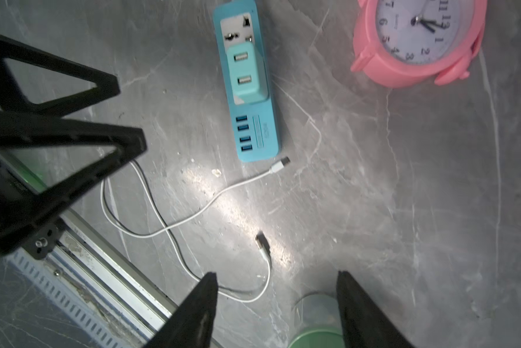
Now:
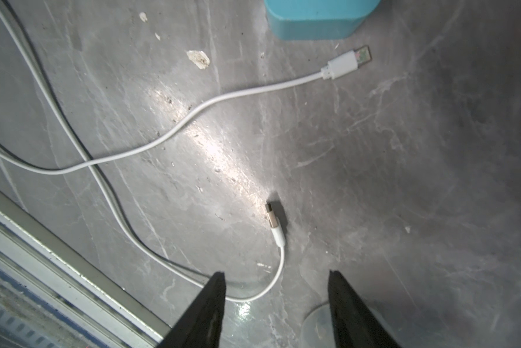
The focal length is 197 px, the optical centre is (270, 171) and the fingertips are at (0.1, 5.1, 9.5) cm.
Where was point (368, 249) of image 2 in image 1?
[317, 256]
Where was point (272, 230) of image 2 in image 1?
[260, 252]
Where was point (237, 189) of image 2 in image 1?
[240, 231]
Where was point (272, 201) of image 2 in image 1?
[259, 235]
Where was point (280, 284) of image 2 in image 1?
[272, 288]
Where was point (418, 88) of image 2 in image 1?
[315, 169]
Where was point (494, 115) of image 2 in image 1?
[353, 175]
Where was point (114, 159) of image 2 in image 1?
[178, 224]
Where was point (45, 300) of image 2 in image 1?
[132, 322]
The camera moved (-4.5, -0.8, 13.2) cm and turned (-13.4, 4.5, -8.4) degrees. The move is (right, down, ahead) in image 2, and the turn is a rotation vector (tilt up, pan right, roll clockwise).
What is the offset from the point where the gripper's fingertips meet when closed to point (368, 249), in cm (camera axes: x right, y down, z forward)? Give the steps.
Same point in image 1: (317, 256)
Lens distortion: small
Without the rotation = (317, 256) rotated by (13.4, -4.5, 8.4) degrees = (290, 209)
Parallax in x = 290 - 368 = -78 px
Pixels from centre = 290 - 270 = 20 px
Depth = (focal length * move right - pixels from centre * move ahead) / parallax = (197 * (-4.5) - 20 * 13.2) / (-78) = (-886.5 - 264) / (-78) = -1150.5 / (-78) = 14.8 cm
Right of the camera ~ 7.3 cm
Down from the camera ~ 5.4 cm
From the fingertips = (right, down, depth) - fingertips = (7.3, 5.4, 14.8) - (0.1, 5.1, 9.5) = (7.2, 0.3, 5.3) cm
Would the fingertips close on that exact spot? no
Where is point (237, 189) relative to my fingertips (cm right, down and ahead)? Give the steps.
Same point in image 1: (240, 231)
Lens distortion: small
Without the rotation = (240, 231) rotated by (13.4, -4.5, 8.4) degrees = (220, 178)
Parallax in x = 220 - 237 = -17 px
Pixels from centre = 220 - 270 = -50 px
Depth = (focal length * move right - pixels from centre * move ahead) / parallax = (197 * (-4.5) - (-50) * 13.2) / (-17) = (-886.5 - (-660)) / (-17) = -226.5 / (-17) = 13.3 cm
Right of the camera = (x - centre x) * depth / focal length = (237 - 270) * 13.3 / 197 = -2.2 cm
Down from the camera = (y - centre y) * depth / focal length = (189 - 171) * 13.3 / 197 = 1.2 cm
From the fingertips = (right, down, depth) - fingertips = (-2.2, 1.2, 13.3) - (0.1, 5.1, 9.5) = (-2.3, -3.9, 3.8) cm
Would the fingertips close on that exact spot? no
